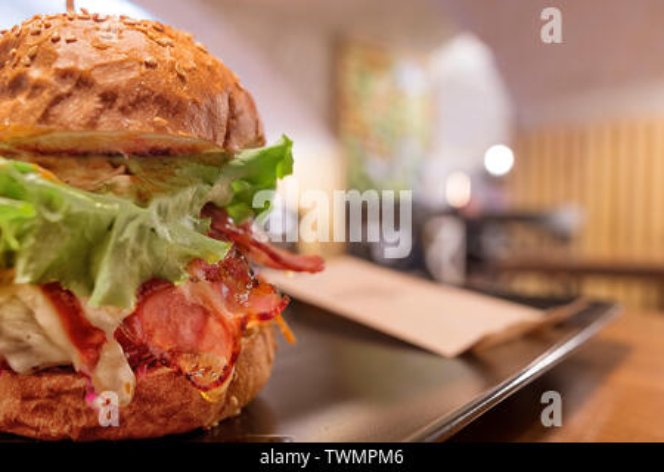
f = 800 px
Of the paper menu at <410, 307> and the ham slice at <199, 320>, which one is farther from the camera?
The more distant is the paper menu.

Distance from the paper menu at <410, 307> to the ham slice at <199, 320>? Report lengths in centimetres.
Estimated: 16.4 centimetres.

